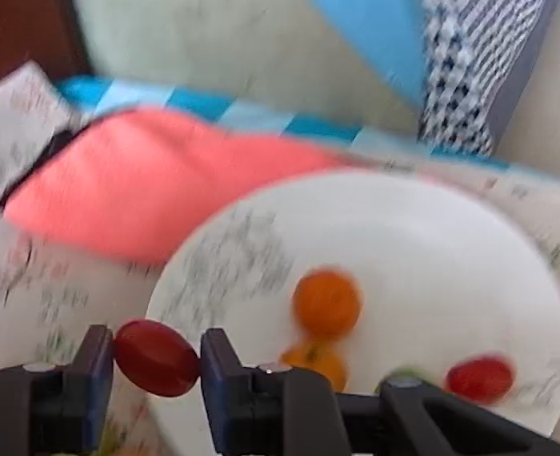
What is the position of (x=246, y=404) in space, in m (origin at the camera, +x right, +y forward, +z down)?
(-0.005, 0.101, 0.031)

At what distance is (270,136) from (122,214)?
10.8 cm

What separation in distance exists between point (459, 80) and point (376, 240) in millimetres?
236

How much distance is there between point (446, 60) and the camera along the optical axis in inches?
18.65

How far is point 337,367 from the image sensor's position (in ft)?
0.804

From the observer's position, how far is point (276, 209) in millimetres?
333

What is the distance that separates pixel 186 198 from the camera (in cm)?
34.4

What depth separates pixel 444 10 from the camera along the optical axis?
0.445 metres

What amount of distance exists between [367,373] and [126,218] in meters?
0.166

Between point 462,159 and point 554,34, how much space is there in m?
1.039

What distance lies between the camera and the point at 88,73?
0.552 meters

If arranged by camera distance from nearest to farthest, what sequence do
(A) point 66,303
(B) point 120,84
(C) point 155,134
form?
(A) point 66,303
(C) point 155,134
(B) point 120,84

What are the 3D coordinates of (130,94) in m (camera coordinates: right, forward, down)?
(-0.127, 0.492, -0.115)

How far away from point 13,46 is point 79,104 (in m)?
0.079

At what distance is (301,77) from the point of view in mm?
442

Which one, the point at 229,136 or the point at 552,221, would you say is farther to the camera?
the point at 229,136

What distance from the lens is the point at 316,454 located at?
74 millimetres

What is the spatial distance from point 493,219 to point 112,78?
39.0 cm

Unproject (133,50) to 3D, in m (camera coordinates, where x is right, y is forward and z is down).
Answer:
(-0.130, 0.513, -0.162)

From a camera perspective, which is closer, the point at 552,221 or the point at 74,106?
the point at 552,221

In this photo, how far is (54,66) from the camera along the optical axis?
0.507 meters

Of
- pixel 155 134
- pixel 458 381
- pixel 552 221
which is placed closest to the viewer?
pixel 458 381

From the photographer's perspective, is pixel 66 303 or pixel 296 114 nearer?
pixel 66 303
